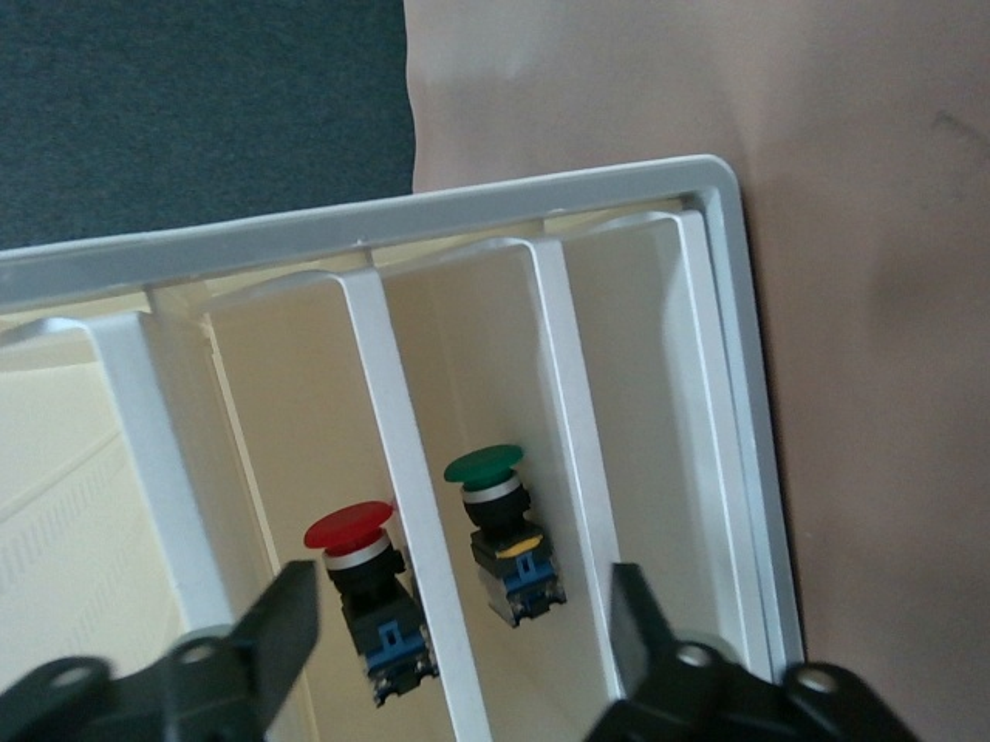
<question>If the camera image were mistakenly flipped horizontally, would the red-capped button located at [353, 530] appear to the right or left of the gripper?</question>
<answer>right</answer>
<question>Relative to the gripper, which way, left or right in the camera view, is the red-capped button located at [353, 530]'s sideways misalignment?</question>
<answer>left</answer>
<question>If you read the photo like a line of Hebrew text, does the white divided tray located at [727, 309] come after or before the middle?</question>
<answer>before</answer>
